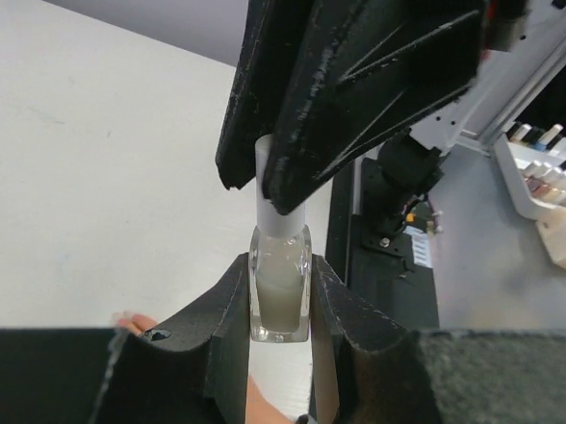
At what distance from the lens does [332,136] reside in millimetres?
107

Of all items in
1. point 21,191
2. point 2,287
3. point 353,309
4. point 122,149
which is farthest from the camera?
point 122,149

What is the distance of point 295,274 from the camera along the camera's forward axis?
121mm

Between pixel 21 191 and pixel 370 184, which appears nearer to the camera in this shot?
pixel 21 191

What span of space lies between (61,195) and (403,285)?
1.520ft

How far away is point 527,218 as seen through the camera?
699mm

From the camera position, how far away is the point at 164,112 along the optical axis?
61.3 cm

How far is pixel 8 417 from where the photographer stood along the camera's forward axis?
29 mm

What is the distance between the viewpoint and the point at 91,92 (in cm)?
59.4

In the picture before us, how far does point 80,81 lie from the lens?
604 millimetres

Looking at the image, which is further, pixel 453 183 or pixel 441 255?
pixel 453 183

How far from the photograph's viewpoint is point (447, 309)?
0.519 metres

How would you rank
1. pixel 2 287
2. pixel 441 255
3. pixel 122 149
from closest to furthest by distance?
1. pixel 2 287
2. pixel 122 149
3. pixel 441 255

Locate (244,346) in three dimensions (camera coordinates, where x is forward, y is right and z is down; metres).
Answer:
(0.106, -0.011, 0.038)

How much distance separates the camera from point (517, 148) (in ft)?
2.585

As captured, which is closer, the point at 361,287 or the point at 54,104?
the point at 361,287

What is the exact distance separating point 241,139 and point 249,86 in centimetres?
1.6

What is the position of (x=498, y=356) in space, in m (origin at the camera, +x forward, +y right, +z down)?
(0.032, 0.019, 0.013)

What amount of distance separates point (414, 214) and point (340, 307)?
560mm

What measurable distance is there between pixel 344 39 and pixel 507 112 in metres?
0.823

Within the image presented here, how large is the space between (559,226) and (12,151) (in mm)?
853

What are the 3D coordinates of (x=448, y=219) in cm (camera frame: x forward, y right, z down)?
(63.7, 28.0, 1.3)

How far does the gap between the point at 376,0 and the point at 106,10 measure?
840mm
